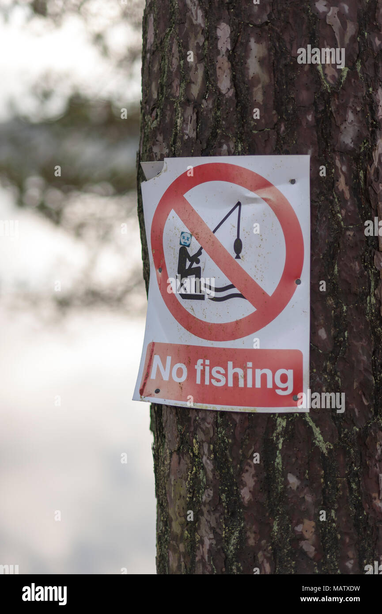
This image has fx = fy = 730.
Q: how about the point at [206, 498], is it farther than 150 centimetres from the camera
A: no
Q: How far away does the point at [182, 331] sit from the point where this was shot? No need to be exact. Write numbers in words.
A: eighty-nine centimetres
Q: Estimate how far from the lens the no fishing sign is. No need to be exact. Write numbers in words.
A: eighty-six centimetres
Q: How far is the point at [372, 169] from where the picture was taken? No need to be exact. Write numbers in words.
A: eighty-four centimetres
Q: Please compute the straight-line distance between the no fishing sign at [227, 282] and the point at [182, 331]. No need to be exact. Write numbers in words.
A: eight centimetres
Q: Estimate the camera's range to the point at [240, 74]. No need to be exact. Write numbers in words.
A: eighty-four centimetres
